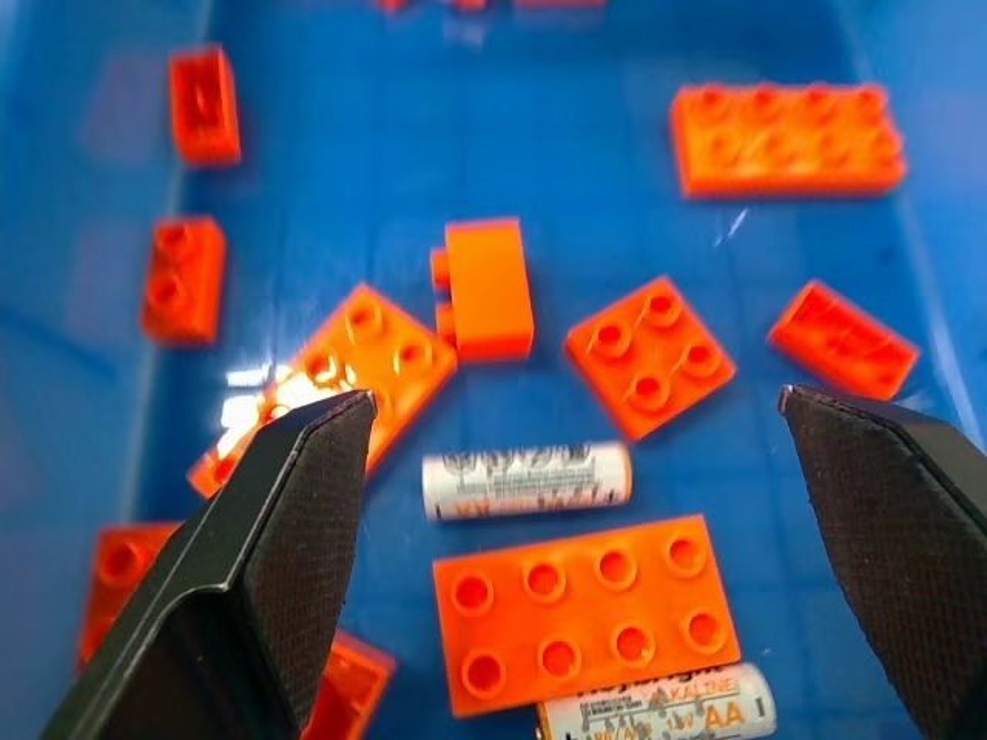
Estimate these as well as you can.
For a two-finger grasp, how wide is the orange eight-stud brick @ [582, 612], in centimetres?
about 2.9cm
